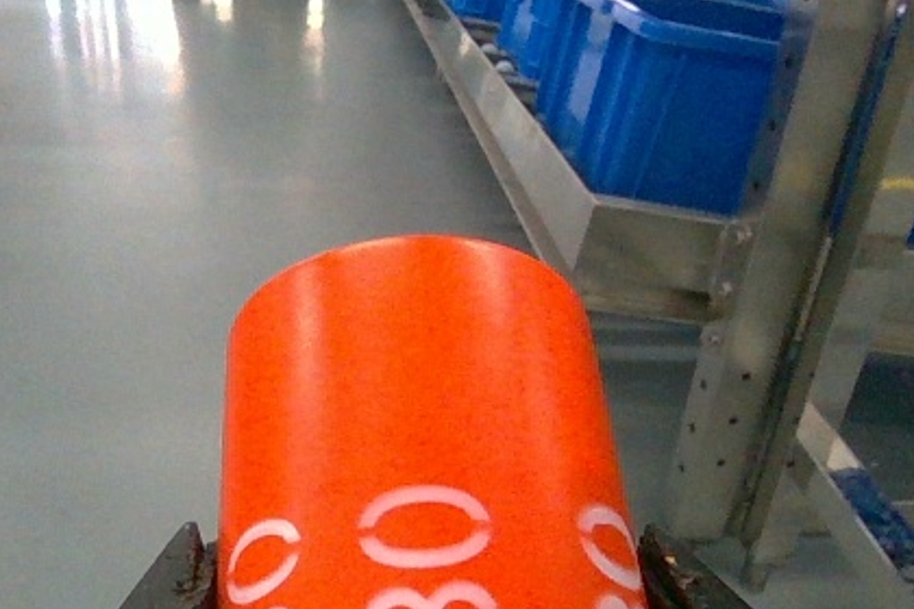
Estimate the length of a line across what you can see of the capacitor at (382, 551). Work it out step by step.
Physical size ~ 3.8 cm
Edges: (218, 551), (634, 551)
Apparent size = 634 - 218 = 416 px
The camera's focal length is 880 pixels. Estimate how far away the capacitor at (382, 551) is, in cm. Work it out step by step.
Distance = focal length * physical size / apparent size = 880 * 3.8 / 416 = 8.0 cm
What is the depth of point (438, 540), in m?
0.075
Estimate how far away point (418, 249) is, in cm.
9.5
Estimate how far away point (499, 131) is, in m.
1.134
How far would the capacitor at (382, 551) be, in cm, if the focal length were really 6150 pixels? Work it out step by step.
Distance = focal length * physical size / apparent size = 6150 * 3.8 / 416 = 56.2 cm
